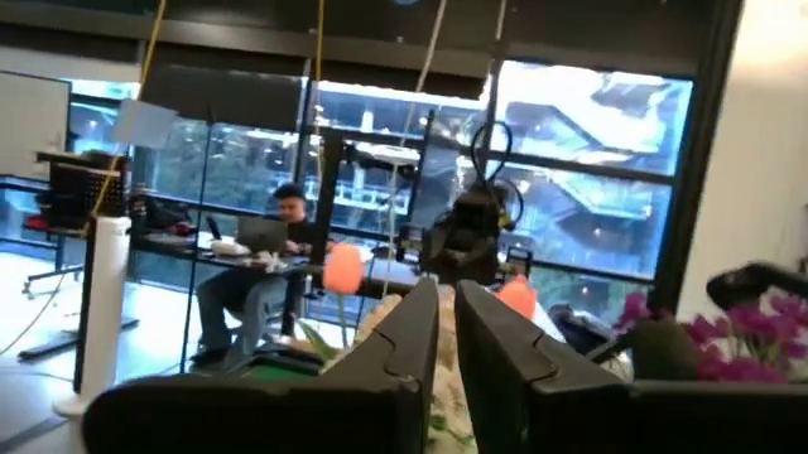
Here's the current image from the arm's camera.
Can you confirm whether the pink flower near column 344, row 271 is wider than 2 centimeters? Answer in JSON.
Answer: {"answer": true}
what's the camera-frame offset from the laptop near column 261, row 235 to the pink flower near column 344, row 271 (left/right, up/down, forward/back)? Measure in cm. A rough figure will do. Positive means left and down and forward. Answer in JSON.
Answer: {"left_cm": -84, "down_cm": 1, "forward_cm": -214}
